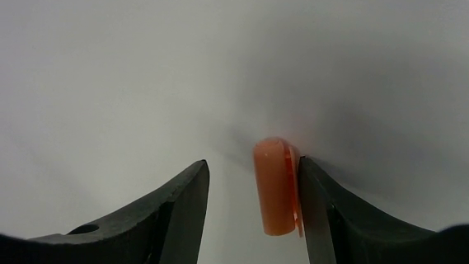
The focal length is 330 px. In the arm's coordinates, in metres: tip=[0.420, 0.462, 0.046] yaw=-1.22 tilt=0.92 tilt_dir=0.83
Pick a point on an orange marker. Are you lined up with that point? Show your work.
Orange marker: pixel (275, 156)
Spot straight below the gripper: (253, 165)
Offset right in the image ≈ 0.014 m
Offset up in the image ≈ 0.006 m
Image right, in the arm's axes = (cos(yaw), sin(yaw)) = (cos(-1.22), sin(-1.22)) = (0.344, -0.939)
Image up, in the arm's axes = (-sin(yaw), cos(yaw)) = (0.939, 0.344)
Move = offset right × image right + offset up × image up = 0.014 × (0.344, -0.939) + 0.006 × (0.939, 0.344) = (0.010, -0.011) m
Target = tip + move = (0.420, 0.462) + (0.010, -0.011) = (0.430, 0.451) m
Length of the move = √(0.010² + (-0.011)²) = 0.015 m
Lined up (within 0.02 m)? 0.015 < 0.02, so yes
